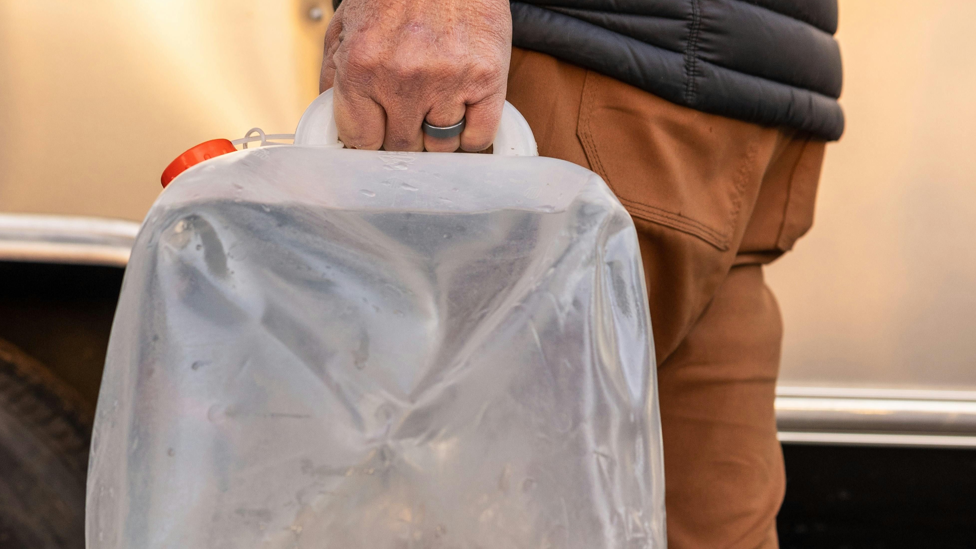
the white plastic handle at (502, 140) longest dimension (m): 0.120
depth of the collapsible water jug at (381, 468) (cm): 63.5
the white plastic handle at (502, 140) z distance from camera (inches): 28.3
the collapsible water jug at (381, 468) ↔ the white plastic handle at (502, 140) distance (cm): 19.3
